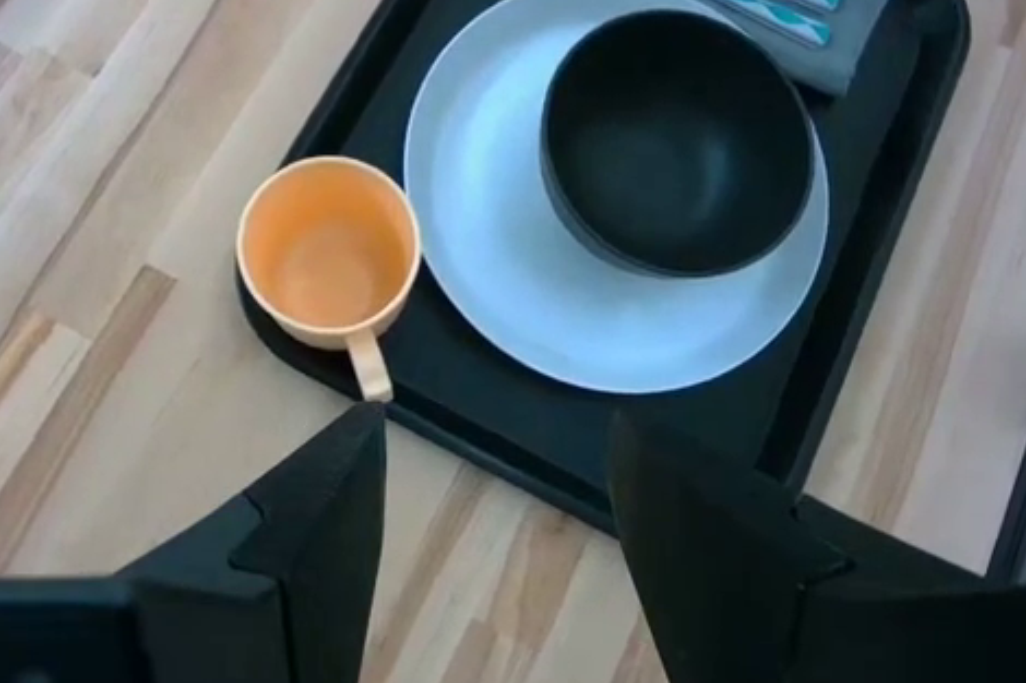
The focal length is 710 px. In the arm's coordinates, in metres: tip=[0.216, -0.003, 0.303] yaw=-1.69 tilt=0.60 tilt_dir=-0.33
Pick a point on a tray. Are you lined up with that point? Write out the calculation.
Tray: pixel (522, 424)
Spot straight below the gripper: (381, 467)
Gap right in the image ≈ 0.082 m
Gap up in the image ≈ 0.024 m
Image right, in the arm's axes = (cos(yaw), sin(yaw)) = (cos(-1.69), sin(-1.69)) = (-0.119, -0.993)
Image up, in the arm's axes = (-sin(yaw), cos(yaw)) = (0.993, -0.119)
Move = gap right × image right + gap up × image up = 0.082 × (-0.119, -0.993) + 0.024 × (0.993, -0.119) = (0.014, -0.084) m
New position = tip + move = (0.216, -0.003) + (0.014, -0.084) = (0.230, -0.087) m
Distance to move = √(0.014² + (-0.084)²) = 0.085 m
Lined up (within 0.02 m)? 0.085 ≥ 0.02, so no
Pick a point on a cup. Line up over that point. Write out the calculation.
Cup: pixel (328, 249)
Spot straight below the gripper: (381, 467)
Gap right in the image ≈ -0.034 m
Gap up in the image ≈ 0.121 m
Image right, in the arm's axes = (cos(yaw), sin(yaw)) = (cos(-1.69), sin(-1.69)) = (-0.119, -0.993)
Image up, in the arm's axes = (-sin(yaw), cos(yaw)) = (0.993, -0.119)
Move = gap right × image right + gap up × image up = -0.034 × (-0.119, -0.993) + 0.121 × (0.993, -0.119) = (0.124, 0.019) m
New position = tip + move = (0.216, -0.003) + (0.124, 0.019) = (0.340, 0.016) m
Distance to move = √(0.124² + 0.019²) = 0.125 m
Lined up already (within 0.02 m)? 0.125 ≥ 0.02, so no
